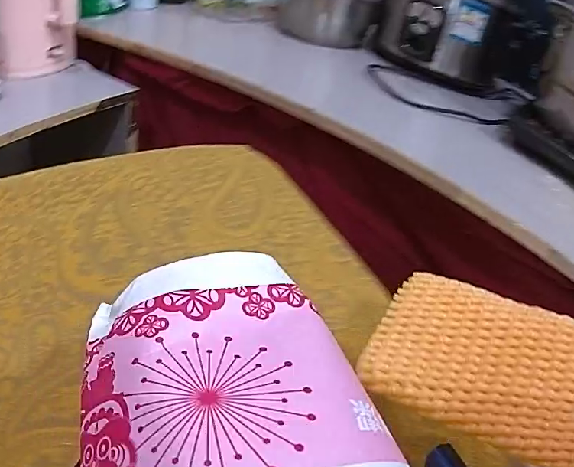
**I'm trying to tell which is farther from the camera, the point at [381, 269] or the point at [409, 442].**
The point at [381, 269].

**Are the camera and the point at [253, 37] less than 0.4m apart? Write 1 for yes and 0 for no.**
0

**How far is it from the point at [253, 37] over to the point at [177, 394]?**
0.782m.

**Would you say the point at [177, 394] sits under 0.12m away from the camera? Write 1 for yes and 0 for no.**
1

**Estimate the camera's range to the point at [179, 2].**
0.937m.

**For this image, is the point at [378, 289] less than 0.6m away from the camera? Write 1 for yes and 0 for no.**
1

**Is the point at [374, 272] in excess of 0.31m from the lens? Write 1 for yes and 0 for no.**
1

